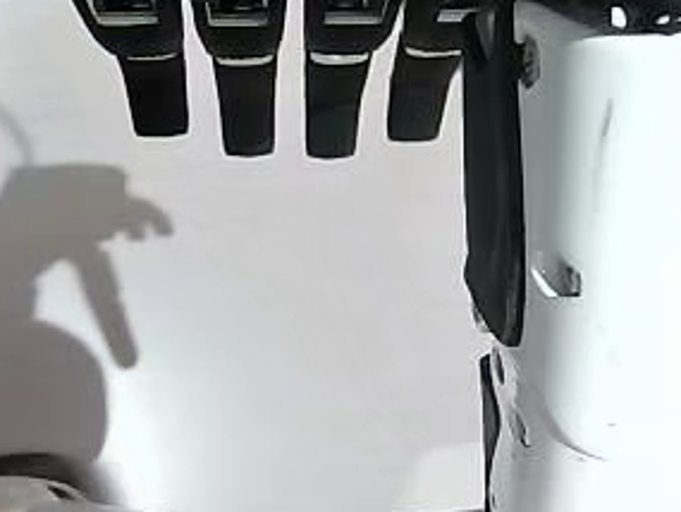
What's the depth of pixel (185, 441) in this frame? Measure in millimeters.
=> Roughly 522 millimeters from the viewpoint.
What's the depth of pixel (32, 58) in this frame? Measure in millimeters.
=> Roughly 511 millimeters from the viewpoint.
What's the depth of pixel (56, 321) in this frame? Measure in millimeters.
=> Roughly 501 millimeters from the viewpoint.
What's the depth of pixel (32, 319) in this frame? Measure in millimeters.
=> Roughly 495 millimeters from the viewpoint.
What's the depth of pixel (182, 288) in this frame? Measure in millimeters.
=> Roughly 535 millimeters from the viewpoint.
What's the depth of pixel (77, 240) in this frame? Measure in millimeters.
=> Roughly 511 millimeters from the viewpoint.
